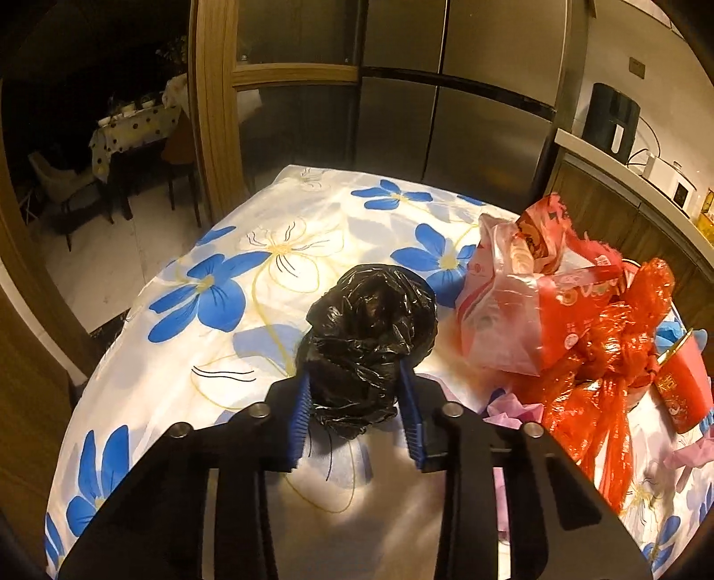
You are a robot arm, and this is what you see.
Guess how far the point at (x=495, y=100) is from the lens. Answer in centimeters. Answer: 54.8 cm
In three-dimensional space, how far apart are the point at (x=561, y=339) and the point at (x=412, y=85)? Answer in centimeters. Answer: 92.7 cm
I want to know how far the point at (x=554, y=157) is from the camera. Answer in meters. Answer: 0.600 m
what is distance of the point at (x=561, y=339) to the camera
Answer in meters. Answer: 0.095 m
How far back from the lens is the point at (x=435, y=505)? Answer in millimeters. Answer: 90 mm
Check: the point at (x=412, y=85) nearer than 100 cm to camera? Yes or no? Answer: yes
